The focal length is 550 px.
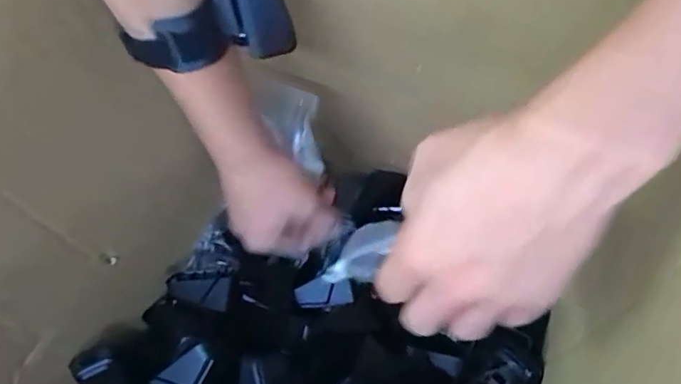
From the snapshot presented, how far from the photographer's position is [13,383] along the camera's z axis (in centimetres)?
42.7

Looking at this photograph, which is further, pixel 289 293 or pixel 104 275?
pixel 289 293

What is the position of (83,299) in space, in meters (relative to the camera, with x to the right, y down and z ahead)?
(-0.213, 0.089, 0.466)

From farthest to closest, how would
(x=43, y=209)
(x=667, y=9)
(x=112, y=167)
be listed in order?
(x=112, y=167), (x=43, y=209), (x=667, y=9)

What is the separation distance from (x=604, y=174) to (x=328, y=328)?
35.5 cm

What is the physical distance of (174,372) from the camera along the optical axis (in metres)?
0.46

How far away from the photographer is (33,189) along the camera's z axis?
378 millimetres

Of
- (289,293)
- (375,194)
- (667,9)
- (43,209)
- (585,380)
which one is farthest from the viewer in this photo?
(375,194)

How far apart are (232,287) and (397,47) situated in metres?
0.28

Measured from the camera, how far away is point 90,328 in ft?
1.60

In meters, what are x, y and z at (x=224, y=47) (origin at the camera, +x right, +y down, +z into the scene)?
(-0.074, -0.093, 0.353)

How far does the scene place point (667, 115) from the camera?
0.647 ft

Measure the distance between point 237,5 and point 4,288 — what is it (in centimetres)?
25.1

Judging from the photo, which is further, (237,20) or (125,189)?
(125,189)

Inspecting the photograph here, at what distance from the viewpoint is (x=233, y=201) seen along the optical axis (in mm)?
438

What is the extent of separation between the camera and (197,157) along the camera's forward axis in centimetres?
52.0

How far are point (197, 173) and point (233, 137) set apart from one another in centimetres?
15.8

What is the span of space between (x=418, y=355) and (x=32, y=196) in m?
0.33

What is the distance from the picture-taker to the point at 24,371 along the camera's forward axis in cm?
43.4

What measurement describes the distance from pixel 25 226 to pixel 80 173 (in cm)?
5.1

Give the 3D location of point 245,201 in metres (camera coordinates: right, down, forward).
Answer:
(-0.073, 0.008, 0.425)

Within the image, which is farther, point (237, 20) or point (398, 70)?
point (398, 70)

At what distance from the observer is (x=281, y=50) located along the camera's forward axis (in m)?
0.36
